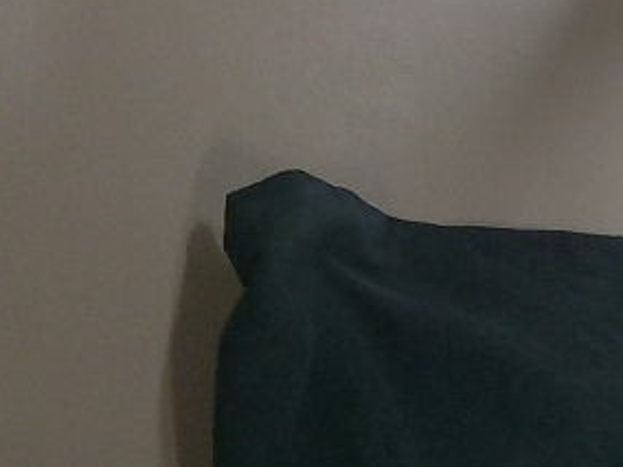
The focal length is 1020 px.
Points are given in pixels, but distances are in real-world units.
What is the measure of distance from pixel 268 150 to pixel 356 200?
4.0 centimetres

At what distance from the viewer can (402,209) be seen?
434 millimetres

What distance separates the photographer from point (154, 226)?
380 millimetres

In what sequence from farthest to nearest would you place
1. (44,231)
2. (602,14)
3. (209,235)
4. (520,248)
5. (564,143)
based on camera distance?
(602,14), (564,143), (520,248), (209,235), (44,231)

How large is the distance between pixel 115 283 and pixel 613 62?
0.29 metres

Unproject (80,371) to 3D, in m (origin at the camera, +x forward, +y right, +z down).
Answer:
(0.353, -0.075, 0.046)

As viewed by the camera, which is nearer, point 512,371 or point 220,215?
point 220,215

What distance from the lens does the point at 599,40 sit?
0.52 metres

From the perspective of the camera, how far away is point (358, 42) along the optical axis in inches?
17.60

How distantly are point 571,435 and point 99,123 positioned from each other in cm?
23.4

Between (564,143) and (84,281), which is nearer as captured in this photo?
(84,281)

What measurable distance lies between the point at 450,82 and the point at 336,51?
59 millimetres

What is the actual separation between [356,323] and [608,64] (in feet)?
0.72

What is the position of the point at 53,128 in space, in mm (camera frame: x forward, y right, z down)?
(374, -89, -37)

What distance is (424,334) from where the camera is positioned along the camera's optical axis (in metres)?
0.41

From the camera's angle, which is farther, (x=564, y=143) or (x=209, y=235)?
(x=564, y=143)

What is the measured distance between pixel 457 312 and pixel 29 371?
17.0cm

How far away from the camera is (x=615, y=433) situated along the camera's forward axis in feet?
1.47

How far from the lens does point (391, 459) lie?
38.8 centimetres

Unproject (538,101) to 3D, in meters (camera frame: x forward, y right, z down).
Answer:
(0.488, 0.110, -0.065)

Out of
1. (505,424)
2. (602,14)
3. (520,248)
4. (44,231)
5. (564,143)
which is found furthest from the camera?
(602,14)

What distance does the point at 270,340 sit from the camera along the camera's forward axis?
0.38 m

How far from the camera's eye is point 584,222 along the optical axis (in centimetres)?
48.2
